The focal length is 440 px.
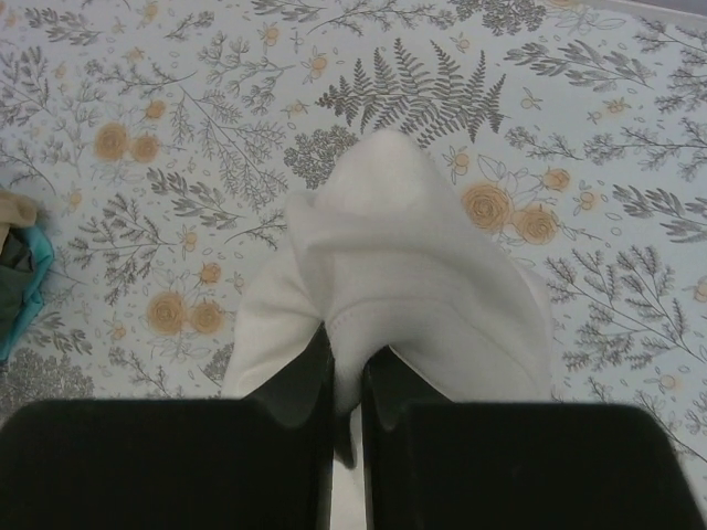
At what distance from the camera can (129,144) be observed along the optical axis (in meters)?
0.42

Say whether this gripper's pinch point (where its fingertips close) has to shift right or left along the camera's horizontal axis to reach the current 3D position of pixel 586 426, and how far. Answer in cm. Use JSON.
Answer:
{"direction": "right", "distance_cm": 1.9}

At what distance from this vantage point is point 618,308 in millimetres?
309

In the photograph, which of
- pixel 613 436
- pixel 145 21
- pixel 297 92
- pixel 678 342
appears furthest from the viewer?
pixel 145 21

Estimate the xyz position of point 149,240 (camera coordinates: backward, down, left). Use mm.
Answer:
(-400, -28, 189)

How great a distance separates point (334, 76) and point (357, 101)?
0.106ft

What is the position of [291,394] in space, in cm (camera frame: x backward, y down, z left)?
(-8.2, 2.4, 1.2)

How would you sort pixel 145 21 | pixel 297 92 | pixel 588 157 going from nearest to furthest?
pixel 588 157 < pixel 297 92 < pixel 145 21

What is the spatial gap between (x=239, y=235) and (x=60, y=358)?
8.39 inches

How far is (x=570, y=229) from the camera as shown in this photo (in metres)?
0.32

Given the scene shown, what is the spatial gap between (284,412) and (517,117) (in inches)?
13.18

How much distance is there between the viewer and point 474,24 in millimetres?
355

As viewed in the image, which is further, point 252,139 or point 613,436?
point 252,139

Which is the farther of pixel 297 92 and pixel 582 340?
pixel 297 92

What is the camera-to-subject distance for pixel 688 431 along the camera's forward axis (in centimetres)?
29.2

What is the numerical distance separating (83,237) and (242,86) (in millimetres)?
211

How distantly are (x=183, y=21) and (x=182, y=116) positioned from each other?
0.10 meters

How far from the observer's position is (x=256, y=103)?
39.1 centimetres

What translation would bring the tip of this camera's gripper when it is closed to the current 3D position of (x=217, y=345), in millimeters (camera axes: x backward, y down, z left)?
(-225, 46, 117)

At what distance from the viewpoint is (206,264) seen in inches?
15.13

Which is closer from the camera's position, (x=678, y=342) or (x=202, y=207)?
(x=678, y=342)

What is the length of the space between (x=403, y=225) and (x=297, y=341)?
0.176ft

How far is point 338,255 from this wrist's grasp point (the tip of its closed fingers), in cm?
2.8

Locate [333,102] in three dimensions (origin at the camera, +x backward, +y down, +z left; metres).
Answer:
(-0.375, -0.145, 0.018)

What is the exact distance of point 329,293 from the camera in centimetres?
13.5

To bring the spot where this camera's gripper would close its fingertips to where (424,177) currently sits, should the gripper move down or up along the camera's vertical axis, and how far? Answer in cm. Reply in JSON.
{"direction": "up", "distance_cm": 5.1}

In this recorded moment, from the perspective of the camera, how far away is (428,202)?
14.1 cm
